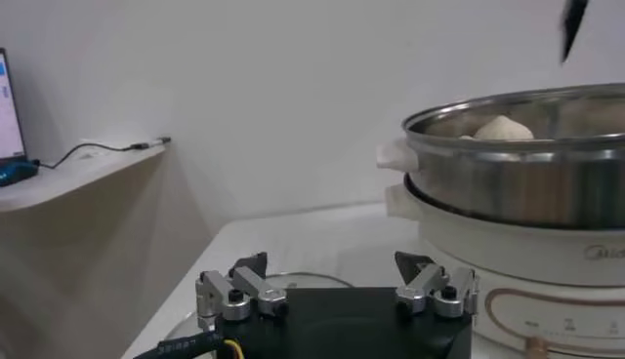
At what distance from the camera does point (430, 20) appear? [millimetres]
605
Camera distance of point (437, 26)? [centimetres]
60.7
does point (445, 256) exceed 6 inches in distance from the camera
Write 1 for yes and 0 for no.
1
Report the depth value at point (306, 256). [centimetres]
56.8
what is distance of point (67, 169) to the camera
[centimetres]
59.4
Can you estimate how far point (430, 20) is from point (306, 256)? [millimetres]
497
